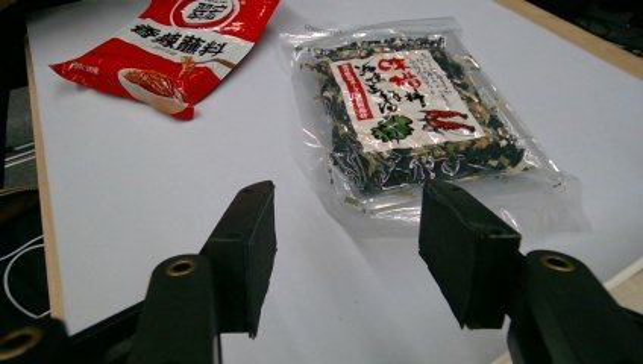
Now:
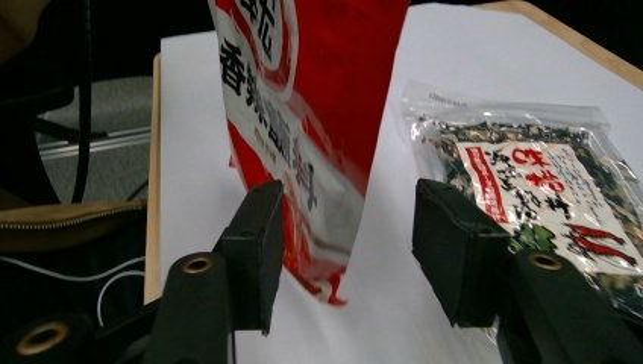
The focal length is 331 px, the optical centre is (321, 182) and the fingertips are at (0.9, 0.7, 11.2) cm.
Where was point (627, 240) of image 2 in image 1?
[469, 114]
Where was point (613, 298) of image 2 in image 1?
[455, 157]
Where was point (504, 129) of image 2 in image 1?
[372, 45]
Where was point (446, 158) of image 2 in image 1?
[320, 77]
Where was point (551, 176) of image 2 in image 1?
[410, 76]
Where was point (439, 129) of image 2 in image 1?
[314, 55]
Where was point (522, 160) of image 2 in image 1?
[386, 67]
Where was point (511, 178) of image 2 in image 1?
[377, 83]
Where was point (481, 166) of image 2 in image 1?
[350, 77]
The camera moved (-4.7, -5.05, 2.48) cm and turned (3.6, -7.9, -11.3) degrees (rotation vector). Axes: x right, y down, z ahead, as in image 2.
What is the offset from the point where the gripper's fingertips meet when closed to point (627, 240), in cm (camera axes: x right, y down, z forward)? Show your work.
Match in image 1: (469, 114)
Lens distortion: small
Corrected for the turn = (469, 114) rotated by (-3.6, 7.9, 11.3) degrees = (535, 168)
Shift in x = 535 − 627 = -92 px
Pixels from centre = 535 − 321 = 214 px
Depth = (focal length × move right − pixels from centre × move ahead) / shift = (331 × (-4.7) − 214 × 2.48) / (-92) = (-1555.7 − 530.72) / (-92) = -2086.42 / (-92) = 22.7 cm
Right of the camera ≈ 21.2 cm
Down from the camera ≈ 4.0 cm
From the fingertips = (right, down, depth) − fingertips = (21.2, 4.0, 22.7) − (0.9, 0.7, 11.2) = (20.3, 3.3, 11.5) cm
Between the fingers? no
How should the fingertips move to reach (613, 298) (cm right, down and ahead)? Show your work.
Match in image 1: (455, 157)
Lens distortion: small
Corrected for the turn = (455, 157) rotated by (-3.6, 7.9, 11.3) degrees = (512, 210)
Shift in x = 512 − 613 = -101 px
Pixels from centre = 512 − 321 = 191 px
Depth = (focal length × move right − pixels from centre × move ahead) / shift = (331 × (-4.7) − 191 × 2.48) / (-101) = (-1555.7 − 473.68) / (-101) = -2029.38 / (-101) = 20.1 cm
Right of the camera ≈ 17.9 cm
Down from the camera ≈ 7.1 cm
From the fingertips = (right, down, depth) − fingertips = (17.9, 7.1, 20.1) − (0.9, 0.7, 11.2) = (17.0, 6.4, 8.9) cm
Between the fingers? no
